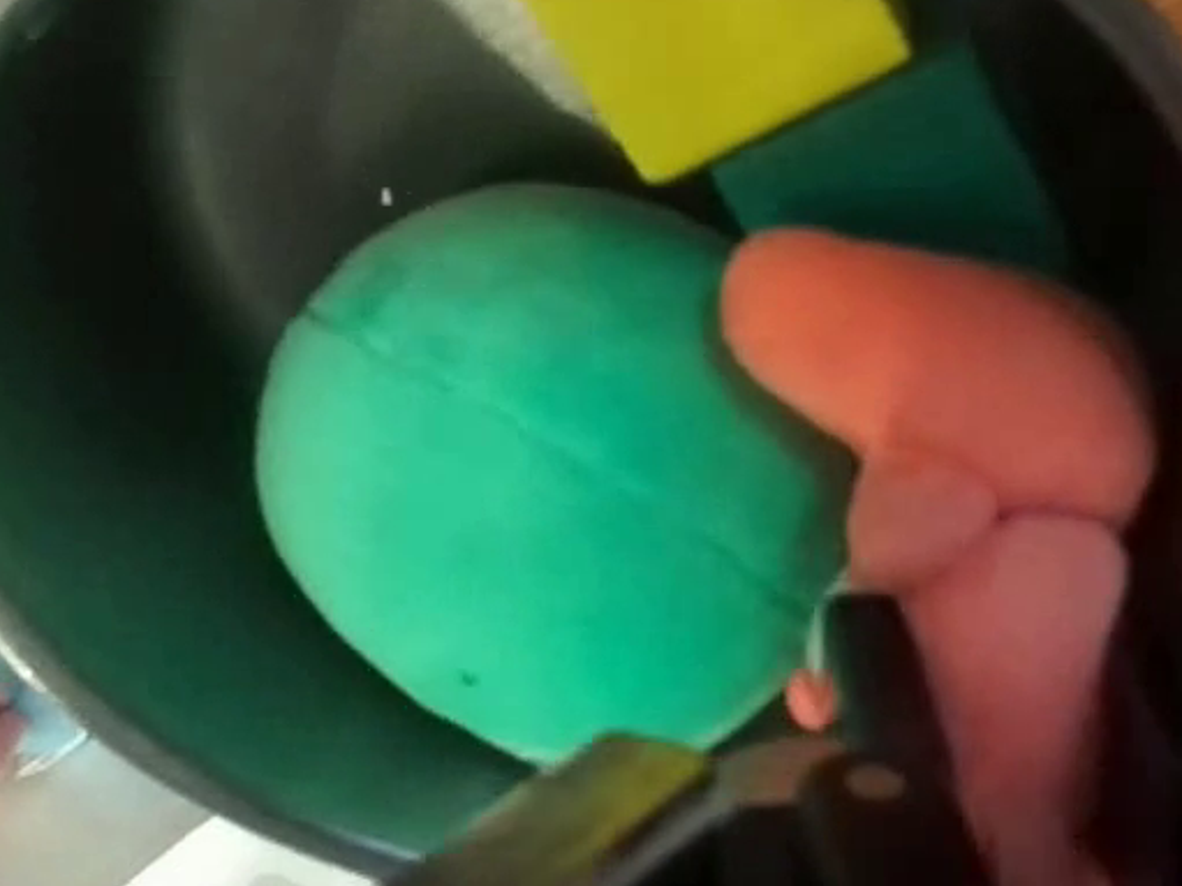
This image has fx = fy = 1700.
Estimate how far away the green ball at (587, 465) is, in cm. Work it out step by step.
Physical span ≈ 5.1 cm
Edge pixels: (320, 609), (748, 379)
Span in the image = √((748 − 320)² + (609 − 379)²) = 486 px
Depth = focal length × physical span ÷ span in the image = 1700 × 5.1 ÷ 486 = 17.8 cm
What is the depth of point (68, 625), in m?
0.178
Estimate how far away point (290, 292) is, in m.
0.210
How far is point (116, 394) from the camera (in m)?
0.192
